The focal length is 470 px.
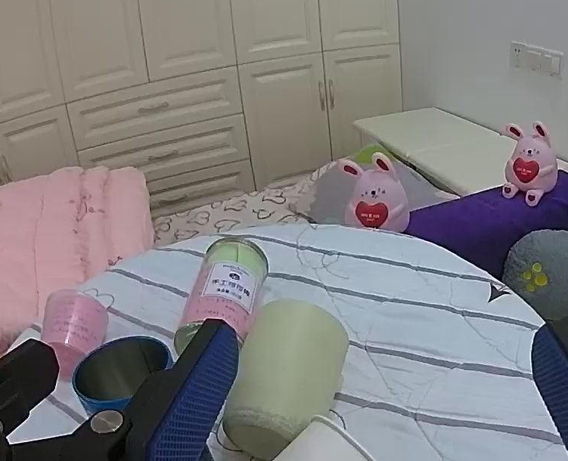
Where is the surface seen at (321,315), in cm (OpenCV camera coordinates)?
(2.6, 6.3, 34.4)

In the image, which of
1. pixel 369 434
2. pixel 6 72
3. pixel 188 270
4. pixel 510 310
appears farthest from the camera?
pixel 6 72

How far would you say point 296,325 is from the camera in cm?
33.4

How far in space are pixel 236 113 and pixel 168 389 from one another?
2061 millimetres

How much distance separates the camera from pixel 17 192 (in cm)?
140.3

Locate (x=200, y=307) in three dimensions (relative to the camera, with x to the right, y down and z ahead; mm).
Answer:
(-70, 64, 381)

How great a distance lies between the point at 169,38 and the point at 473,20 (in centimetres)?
124.8

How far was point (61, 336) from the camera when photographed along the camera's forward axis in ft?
1.273

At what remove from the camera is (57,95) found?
183.0cm

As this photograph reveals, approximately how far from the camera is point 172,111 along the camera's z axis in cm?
199.6

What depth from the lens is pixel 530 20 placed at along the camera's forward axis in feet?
3.933

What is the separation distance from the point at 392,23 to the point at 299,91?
1.840ft

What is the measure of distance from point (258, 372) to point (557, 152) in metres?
1.314

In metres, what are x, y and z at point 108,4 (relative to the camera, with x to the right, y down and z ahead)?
(-0.791, -0.926, 1.726)

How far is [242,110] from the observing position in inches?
81.47

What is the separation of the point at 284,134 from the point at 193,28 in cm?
65.4

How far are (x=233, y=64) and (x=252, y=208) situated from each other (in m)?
0.717

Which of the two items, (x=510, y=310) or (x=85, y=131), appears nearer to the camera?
(x=510, y=310)

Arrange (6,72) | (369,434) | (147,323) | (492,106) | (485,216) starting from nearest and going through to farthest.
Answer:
(369,434) → (147,323) → (485,216) → (492,106) → (6,72)

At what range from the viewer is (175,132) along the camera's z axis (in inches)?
80.10

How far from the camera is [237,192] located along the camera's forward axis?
222.1 centimetres

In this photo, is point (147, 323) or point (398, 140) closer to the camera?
point (147, 323)
